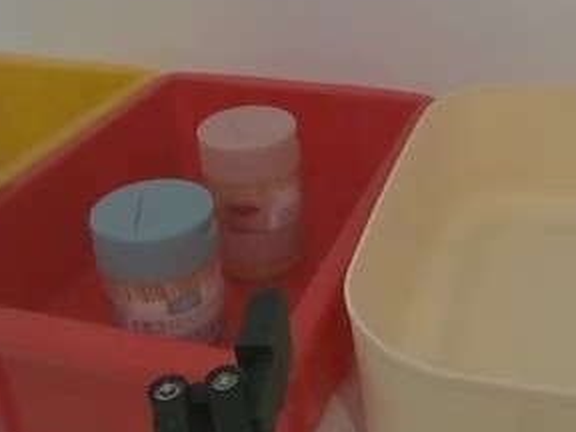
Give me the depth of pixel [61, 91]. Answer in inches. I'd say 20.0 in.
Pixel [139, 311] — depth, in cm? I'd say 31.8 cm.
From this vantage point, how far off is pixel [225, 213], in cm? 38.5 cm, roughly.
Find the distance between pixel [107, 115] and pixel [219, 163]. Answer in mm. Roughly 95 mm in a straight line.
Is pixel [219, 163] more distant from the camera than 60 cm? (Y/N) N
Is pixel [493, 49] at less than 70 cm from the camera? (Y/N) Y
